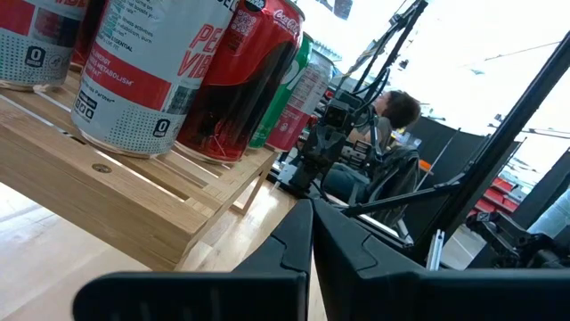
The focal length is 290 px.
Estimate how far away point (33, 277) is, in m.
0.24
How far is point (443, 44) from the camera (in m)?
4.49
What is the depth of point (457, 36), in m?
4.31
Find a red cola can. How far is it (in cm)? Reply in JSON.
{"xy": [260, 44], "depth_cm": 17.9}
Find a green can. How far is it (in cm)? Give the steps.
Location: (280, 103)
Endpoints: (256, 148), (311, 37)
Apparent span = sqrt((311 - 256)**2 + (148 - 37)**2) = 124 px
Actual span ~ 11.7 cm
Depth = focal length * actual span / apparent span = 290 * 11.7 / 124 = 27.4 cm
